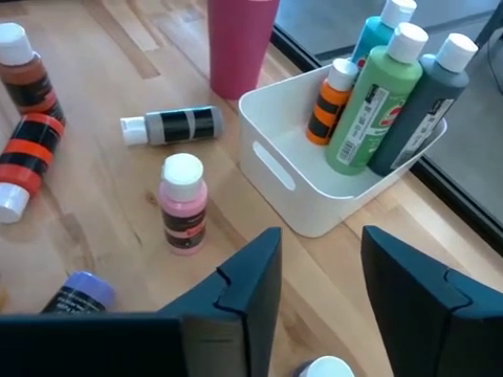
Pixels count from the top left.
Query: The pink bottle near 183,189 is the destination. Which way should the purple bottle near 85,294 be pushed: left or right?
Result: right
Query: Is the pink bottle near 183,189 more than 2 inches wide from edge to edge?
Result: no
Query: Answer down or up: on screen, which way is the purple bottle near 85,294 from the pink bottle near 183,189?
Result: down
